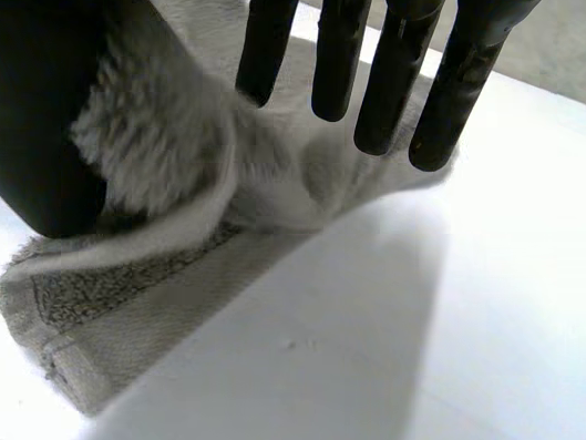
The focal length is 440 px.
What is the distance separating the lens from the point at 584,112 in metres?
0.50

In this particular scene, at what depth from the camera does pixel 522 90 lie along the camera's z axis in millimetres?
515

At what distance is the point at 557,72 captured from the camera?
1.786ft

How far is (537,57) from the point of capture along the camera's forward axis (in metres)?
0.55

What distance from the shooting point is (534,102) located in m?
0.49

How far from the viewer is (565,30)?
1.712ft

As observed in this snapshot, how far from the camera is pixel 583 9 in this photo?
19.94 inches
